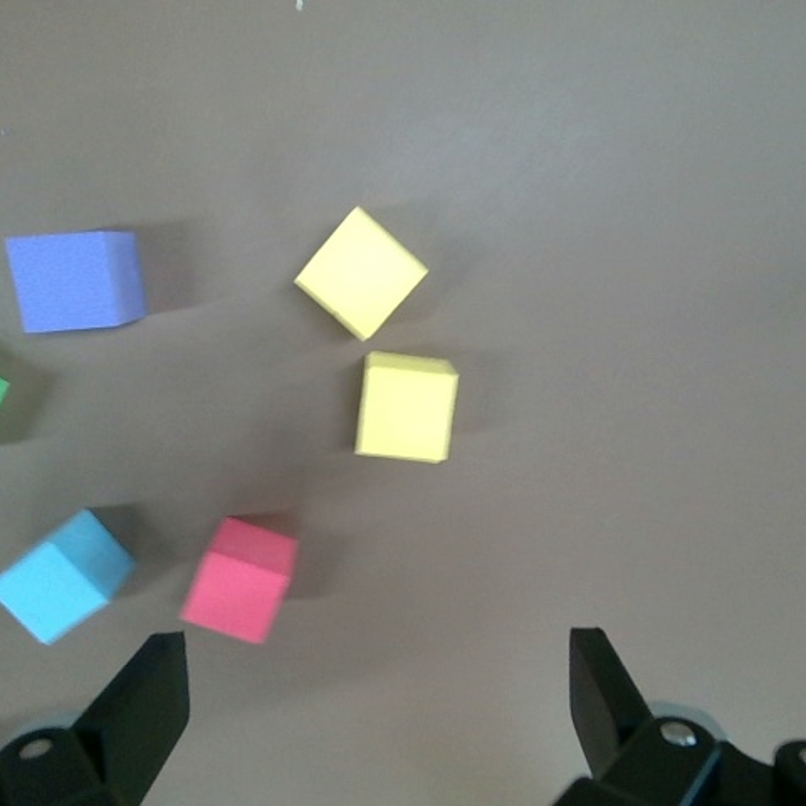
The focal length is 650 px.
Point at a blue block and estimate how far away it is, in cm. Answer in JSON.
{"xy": [76, 570], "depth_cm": 45.5}
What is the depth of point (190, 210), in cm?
46.1
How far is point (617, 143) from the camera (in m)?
0.473
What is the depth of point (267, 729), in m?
0.569
